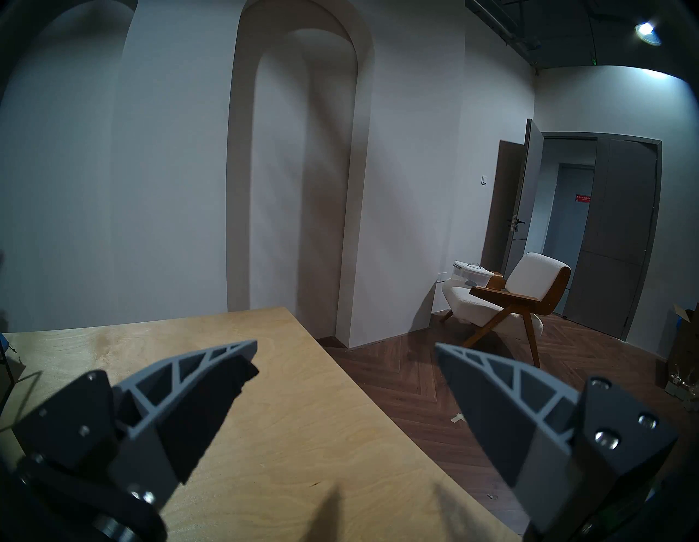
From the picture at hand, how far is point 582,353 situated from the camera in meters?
1.960

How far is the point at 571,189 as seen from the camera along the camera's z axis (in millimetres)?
3929

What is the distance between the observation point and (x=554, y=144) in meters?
3.875

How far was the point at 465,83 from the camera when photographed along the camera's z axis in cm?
212.7

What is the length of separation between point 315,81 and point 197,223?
1.071 m

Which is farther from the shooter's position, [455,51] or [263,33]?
[455,51]

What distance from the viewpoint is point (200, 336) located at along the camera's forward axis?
439 mm

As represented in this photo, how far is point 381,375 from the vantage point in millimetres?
1617

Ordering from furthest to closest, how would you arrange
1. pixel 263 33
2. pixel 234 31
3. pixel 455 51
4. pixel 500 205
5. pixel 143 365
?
1. pixel 500 205
2. pixel 455 51
3. pixel 263 33
4. pixel 234 31
5. pixel 143 365

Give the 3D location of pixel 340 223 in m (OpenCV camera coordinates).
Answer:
(-0.039, -0.319, 1.795)

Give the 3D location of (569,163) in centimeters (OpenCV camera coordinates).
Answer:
(377.7, -181.6, 385.7)

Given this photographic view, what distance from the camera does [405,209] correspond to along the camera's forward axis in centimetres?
183.2

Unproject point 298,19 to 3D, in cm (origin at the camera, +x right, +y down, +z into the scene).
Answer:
(-27.3, -144.6, 129.2)

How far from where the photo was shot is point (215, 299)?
1291 mm

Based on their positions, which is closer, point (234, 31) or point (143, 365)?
point (143, 365)

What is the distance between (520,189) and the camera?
256.8 centimetres

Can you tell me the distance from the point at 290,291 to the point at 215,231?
2.143 ft

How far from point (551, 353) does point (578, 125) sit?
2.571 metres

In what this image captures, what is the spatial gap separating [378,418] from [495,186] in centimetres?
305.7

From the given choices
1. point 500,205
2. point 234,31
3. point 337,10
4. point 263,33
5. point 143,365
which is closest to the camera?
point 143,365

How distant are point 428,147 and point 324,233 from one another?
3.123ft

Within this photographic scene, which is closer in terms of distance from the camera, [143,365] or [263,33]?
[143,365]

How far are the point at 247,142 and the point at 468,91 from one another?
81.04 inches
